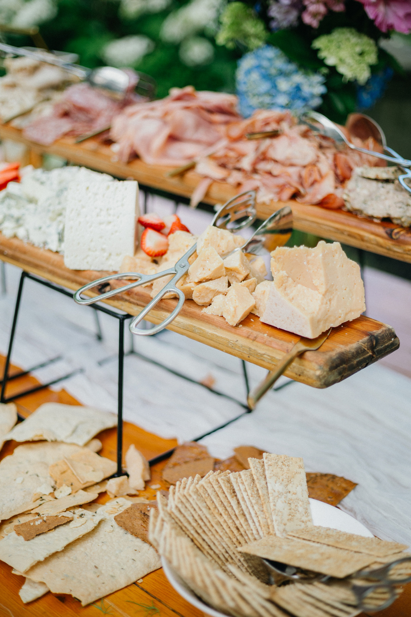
Test: the white crumbly cheese block @ column 312, row 289 width greater than 1.5 in? Format: JSON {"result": true}
Give me the range from the camera to the scissors-style serving tongs @ column 221, row 220. Give it in inches. Format: JSON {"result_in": 32.5}
Quick one: depth of the cured meat pile @ column 282, row 161 in inches? Format: JSON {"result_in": 40.1}
